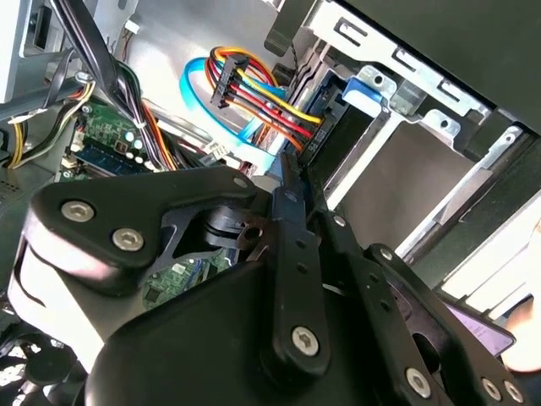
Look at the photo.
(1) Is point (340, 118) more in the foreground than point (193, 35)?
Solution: Yes.
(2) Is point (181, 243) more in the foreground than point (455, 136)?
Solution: Yes.
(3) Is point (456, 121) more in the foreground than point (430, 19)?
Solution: No.
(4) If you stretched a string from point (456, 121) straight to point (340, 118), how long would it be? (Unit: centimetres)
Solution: 4.9 cm.
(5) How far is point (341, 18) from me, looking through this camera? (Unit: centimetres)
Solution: 11.8 cm.
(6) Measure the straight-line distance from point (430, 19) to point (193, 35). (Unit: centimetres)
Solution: 21.6 cm.
